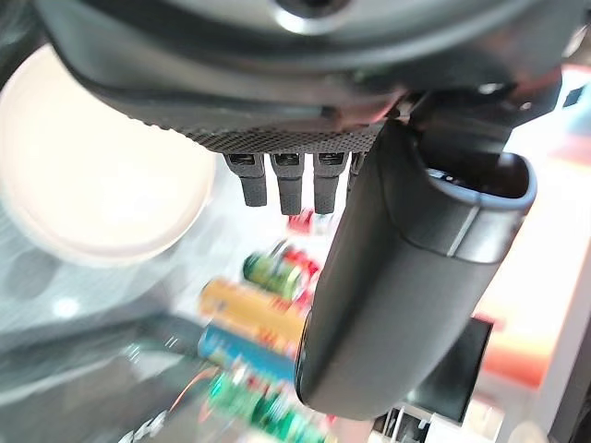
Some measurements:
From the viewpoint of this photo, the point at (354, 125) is 6.3 centimetres away.
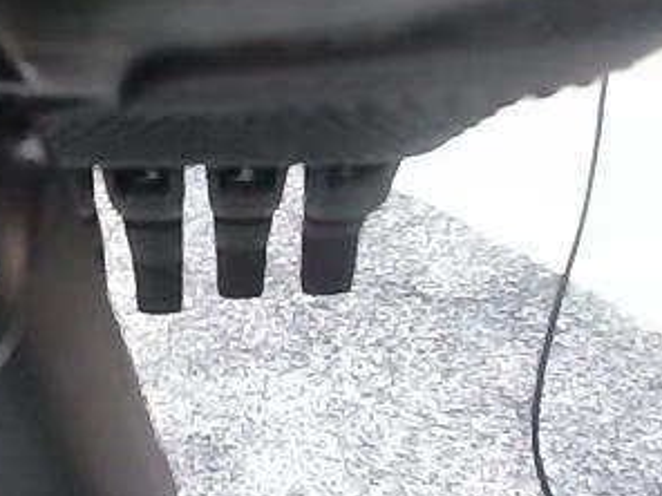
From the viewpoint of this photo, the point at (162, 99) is 5.9 centimetres away.
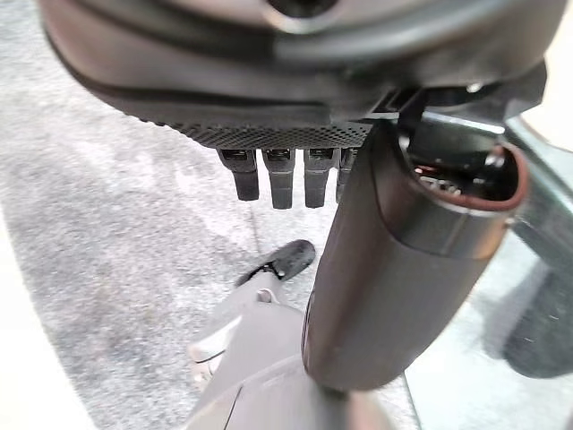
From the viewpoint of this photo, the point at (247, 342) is 21.7 centimetres away.
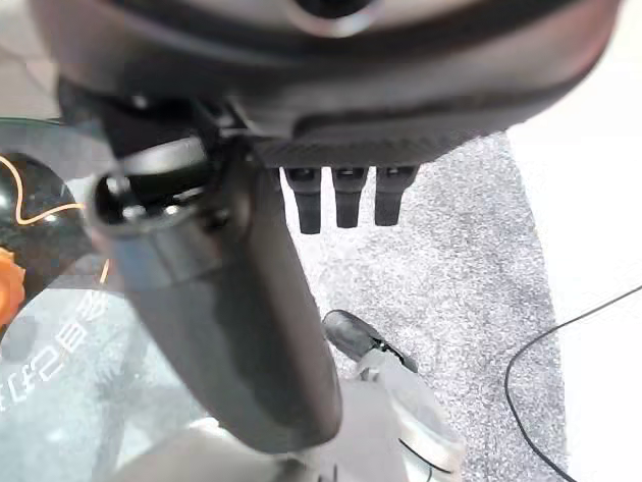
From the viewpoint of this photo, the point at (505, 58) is 4.5 centimetres away.
